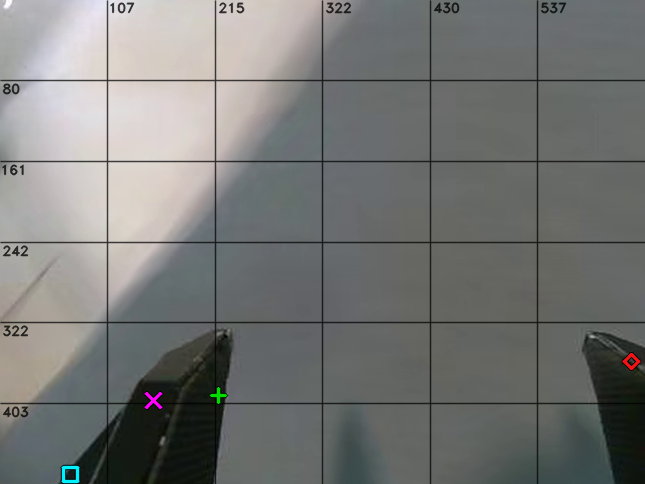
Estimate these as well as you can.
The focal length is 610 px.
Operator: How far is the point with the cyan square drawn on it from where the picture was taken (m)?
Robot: 0.075
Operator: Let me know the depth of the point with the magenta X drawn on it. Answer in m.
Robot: 0.082
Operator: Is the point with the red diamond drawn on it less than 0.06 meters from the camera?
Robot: nope
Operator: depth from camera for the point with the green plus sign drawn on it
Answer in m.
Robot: 0.101
